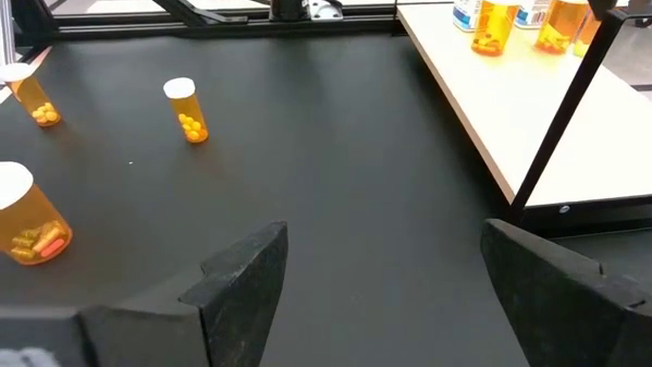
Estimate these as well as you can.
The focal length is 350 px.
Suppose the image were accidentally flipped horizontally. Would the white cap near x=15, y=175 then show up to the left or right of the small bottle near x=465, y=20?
Right
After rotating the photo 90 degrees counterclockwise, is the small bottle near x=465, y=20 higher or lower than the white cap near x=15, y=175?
Higher
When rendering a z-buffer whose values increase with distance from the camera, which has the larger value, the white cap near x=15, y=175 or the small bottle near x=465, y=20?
The small bottle
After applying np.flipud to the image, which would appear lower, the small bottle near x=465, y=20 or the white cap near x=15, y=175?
The small bottle
